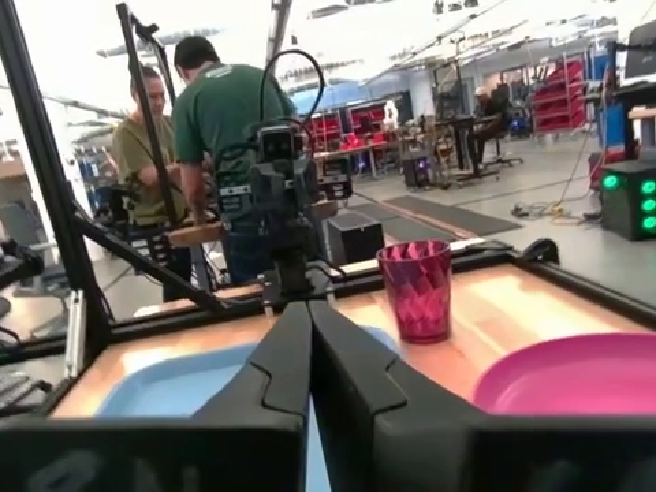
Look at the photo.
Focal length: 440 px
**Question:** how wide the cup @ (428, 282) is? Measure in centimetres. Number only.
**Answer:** 7.4

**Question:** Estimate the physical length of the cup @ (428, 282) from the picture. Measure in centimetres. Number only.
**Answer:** 13.7

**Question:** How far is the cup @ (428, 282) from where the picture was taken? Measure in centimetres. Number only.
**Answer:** 52.5

